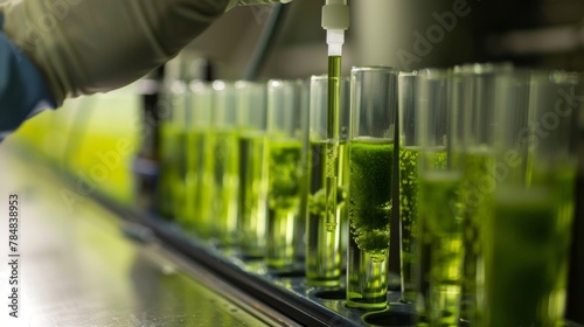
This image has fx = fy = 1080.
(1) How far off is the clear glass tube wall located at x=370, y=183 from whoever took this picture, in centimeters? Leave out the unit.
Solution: 52.8
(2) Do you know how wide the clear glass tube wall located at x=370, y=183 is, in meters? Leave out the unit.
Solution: 0.019
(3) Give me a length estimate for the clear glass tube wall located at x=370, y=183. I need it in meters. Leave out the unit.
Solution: 0.118
